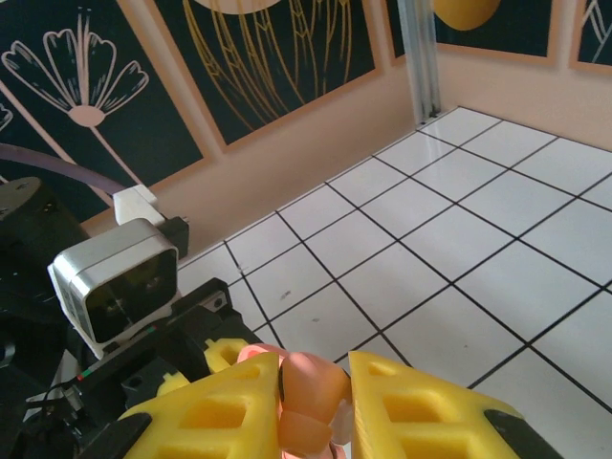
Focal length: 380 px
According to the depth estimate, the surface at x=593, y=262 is 39.3 centimeters from the camera.
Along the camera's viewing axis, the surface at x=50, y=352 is 25.2 centimeters out.
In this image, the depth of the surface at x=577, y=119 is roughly 52.1 centimeters.
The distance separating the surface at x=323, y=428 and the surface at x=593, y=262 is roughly 43.3 centimeters.
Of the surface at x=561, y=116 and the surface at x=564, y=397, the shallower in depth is the surface at x=564, y=397.
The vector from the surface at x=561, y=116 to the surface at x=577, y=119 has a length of 2.2 centimeters.
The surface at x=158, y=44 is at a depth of 52.6 centimeters.
